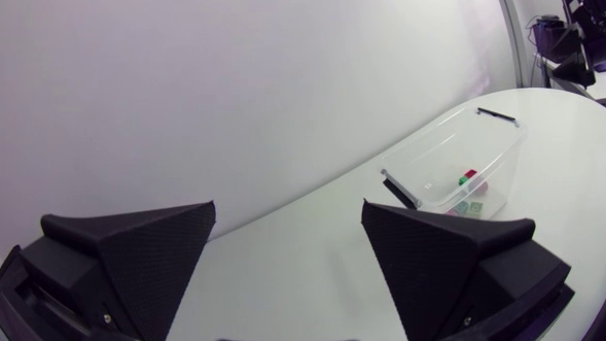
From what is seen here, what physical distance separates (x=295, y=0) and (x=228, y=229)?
762mm

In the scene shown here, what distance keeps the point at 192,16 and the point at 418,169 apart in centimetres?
68.3

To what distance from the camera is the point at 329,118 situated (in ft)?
2.31

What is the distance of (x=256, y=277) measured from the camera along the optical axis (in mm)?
540

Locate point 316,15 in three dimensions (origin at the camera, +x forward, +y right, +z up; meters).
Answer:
(0.569, 0.046, 0.444)

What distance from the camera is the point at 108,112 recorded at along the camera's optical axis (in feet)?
1.67

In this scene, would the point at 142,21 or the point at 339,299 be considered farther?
the point at 142,21

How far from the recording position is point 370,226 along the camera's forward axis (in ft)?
0.33

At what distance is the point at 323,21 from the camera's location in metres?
0.58

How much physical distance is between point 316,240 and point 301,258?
0.06 m

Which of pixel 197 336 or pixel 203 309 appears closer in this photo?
pixel 197 336

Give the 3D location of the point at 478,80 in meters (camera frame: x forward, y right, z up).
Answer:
(0.828, 0.863, 0.399)

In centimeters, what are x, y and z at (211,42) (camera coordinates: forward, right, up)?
(52.7, -24.6, 34.2)

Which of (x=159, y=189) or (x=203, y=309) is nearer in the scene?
(x=203, y=309)

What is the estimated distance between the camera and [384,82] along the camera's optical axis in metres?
0.70

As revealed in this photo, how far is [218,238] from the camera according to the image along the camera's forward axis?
756mm

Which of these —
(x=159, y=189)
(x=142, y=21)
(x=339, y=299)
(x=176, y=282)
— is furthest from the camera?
(x=159, y=189)

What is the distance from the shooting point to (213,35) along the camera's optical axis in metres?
0.52

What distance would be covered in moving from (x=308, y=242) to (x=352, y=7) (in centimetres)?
69.8

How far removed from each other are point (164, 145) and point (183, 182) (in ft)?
0.43

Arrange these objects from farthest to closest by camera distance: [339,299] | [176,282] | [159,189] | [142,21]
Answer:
[159,189], [142,21], [339,299], [176,282]

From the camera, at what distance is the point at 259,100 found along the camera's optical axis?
2.055 feet

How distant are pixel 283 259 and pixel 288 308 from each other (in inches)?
5.96
